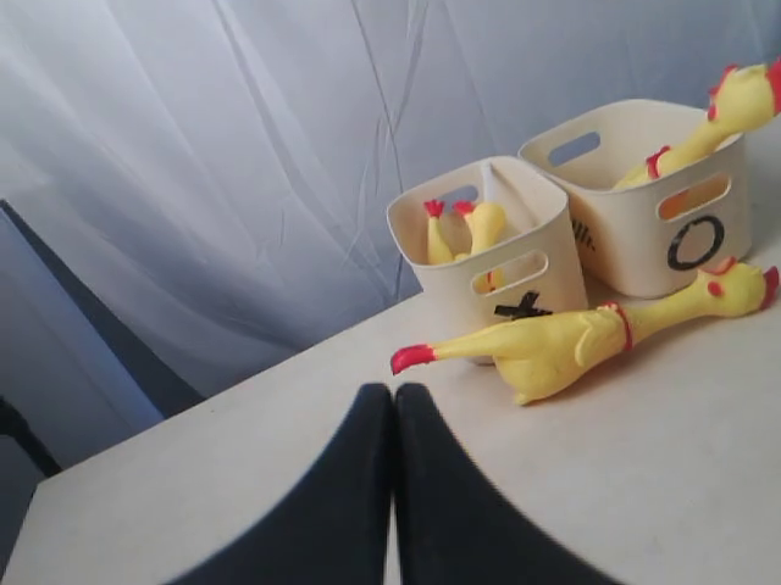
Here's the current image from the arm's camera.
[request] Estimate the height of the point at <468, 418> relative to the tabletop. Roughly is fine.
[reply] It's 0 inches up.
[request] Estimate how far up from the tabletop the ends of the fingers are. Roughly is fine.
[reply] I'd estimate 13 inches.
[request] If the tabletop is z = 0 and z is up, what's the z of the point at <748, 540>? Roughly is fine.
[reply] It's 0 inches up.
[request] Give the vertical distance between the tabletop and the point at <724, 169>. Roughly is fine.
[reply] It's 5 inches up.
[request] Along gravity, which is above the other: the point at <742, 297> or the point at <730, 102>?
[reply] It's the point at <730, 102>.
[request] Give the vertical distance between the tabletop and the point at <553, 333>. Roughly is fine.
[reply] It's 3 inches up.
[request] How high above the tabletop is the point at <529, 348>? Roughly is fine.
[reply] It's 3 inches up.
